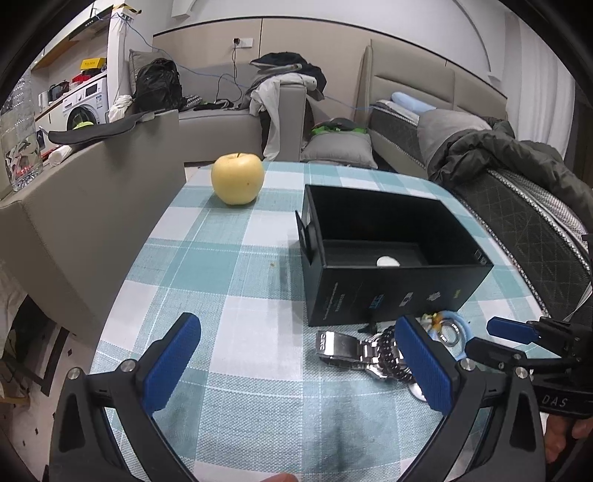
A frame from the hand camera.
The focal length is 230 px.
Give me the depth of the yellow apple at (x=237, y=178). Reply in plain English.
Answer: Roughly 27.4 centimetres from the viewpoint.
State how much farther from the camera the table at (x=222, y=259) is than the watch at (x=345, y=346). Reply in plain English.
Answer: Estimated 8.5 centimetres.
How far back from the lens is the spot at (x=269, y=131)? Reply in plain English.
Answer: The depth is 111.1 centimetres.
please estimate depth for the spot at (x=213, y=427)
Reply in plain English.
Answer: Roughly 11.5 centimetres.
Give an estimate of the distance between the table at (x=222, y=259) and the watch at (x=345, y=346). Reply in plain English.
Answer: 15.4 centimetres
